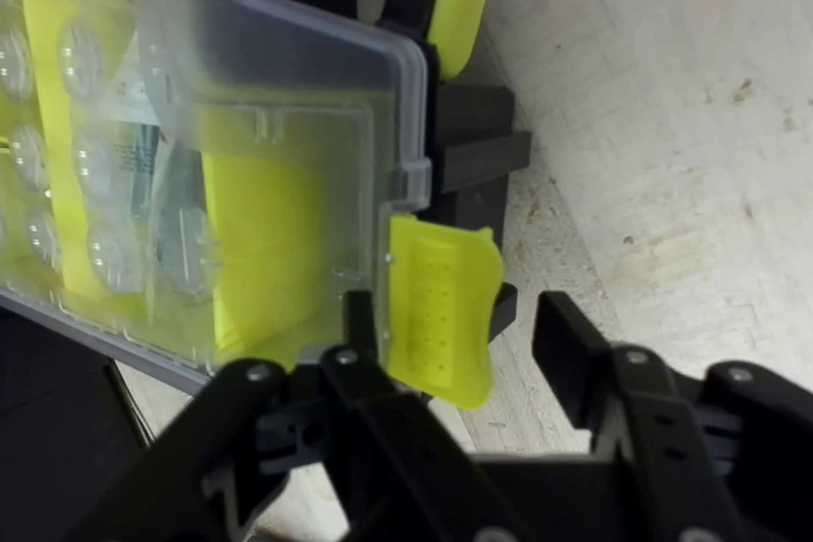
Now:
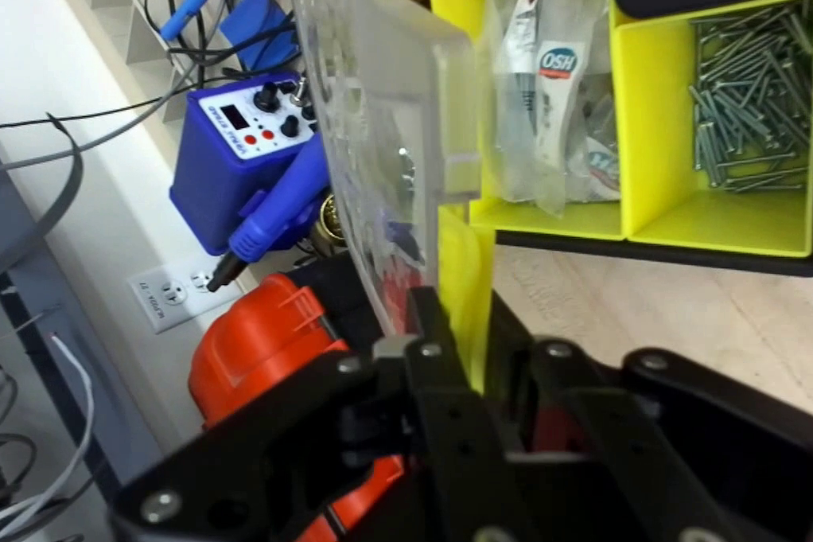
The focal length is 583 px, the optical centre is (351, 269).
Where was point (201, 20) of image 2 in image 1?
out of view
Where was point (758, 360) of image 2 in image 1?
hidden
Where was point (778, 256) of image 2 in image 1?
hidden
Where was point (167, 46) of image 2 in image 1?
out of view
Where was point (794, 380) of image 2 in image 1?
hidden
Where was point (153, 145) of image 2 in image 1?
out of view
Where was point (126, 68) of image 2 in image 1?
out of view
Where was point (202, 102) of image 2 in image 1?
out of view
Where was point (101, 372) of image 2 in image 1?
out of view
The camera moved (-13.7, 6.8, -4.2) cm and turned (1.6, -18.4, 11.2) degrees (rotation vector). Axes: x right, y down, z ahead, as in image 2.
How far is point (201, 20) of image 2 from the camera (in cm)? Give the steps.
In image 1: out of view, so can't triangulate
Depth by eye ≈ 65.1 cm
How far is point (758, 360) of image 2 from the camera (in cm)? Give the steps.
In image 1: hidden, so can't triangulate
Depth by eye ≈ 38.7 cm
